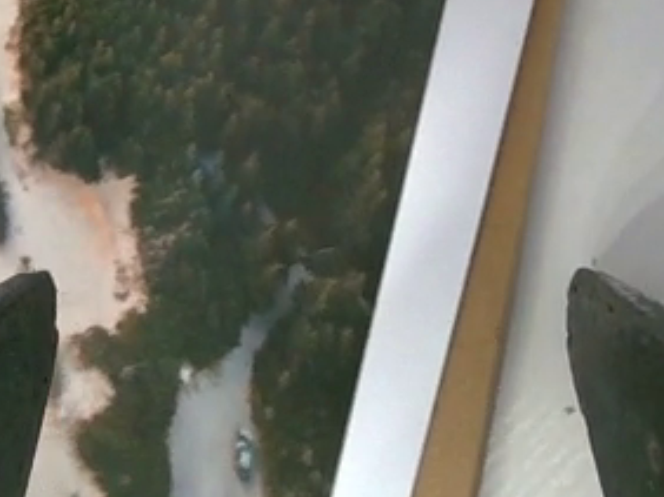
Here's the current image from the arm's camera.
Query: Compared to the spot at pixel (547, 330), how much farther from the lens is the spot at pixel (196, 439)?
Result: Just about 45 mm.
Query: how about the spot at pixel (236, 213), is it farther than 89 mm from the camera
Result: yes
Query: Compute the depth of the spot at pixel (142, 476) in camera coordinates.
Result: 207 mm.
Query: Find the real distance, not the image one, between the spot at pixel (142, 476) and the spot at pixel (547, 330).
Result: Approximately 102 mm.
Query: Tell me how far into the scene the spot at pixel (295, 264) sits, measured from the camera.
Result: It's roughly 177 mm from the lens.
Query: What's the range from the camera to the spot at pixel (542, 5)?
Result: It's about 145 mm away.
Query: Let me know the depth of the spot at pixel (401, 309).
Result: Roughly 165 mm from the viewpoint.
